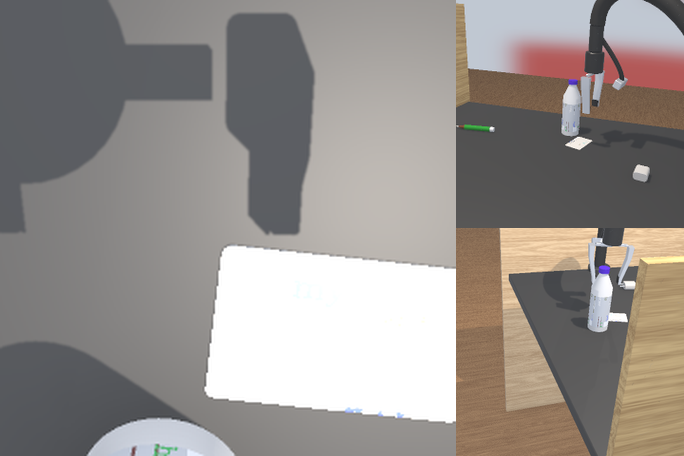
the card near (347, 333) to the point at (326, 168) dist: 54 millimetres
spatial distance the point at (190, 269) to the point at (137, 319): 24 millimetres
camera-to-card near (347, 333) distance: 211 millimetres
